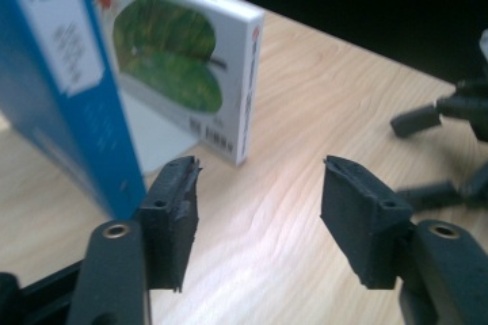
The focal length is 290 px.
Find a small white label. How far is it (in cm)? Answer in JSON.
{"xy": [58, 20], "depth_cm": 10.6}
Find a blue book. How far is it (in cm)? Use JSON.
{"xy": [26, 44], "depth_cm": 10.6}
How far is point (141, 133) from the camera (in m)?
0.280
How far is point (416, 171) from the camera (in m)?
0.275
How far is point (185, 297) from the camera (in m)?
0.186
